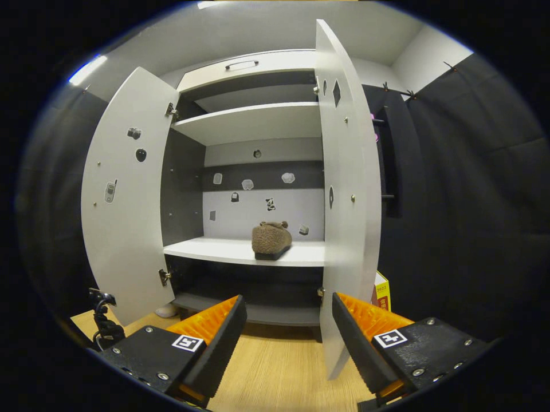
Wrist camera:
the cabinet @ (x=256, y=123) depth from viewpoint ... 55.5 cm
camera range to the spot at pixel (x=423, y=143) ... 69.3 cm
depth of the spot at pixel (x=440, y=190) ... 62.8 cm
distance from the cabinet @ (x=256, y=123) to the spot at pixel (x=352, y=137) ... 47.9 cm
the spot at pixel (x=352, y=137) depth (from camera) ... 16.3 cm
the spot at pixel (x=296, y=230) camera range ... 69.8 cm
